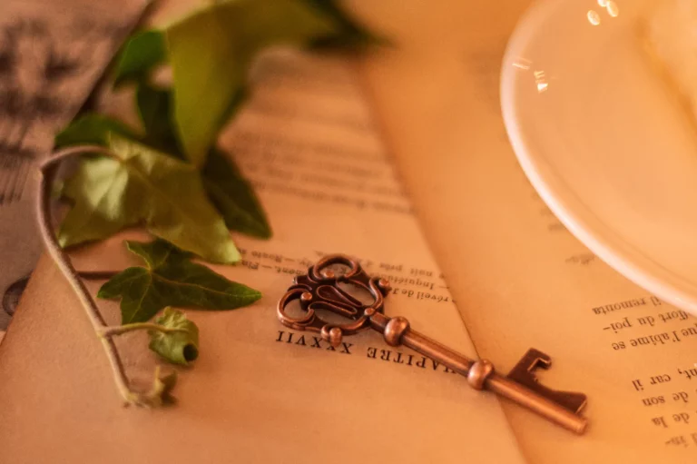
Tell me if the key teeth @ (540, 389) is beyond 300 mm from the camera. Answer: no
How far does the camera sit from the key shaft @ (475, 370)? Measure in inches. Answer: approx. 8.0 in
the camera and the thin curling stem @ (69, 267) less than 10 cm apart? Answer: no
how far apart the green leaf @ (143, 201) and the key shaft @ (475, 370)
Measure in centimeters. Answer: approx. 8.7 cm
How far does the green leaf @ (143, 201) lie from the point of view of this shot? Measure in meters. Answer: approx. 0.227 m
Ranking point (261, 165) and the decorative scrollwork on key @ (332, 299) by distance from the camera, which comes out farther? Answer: point (261, 165)
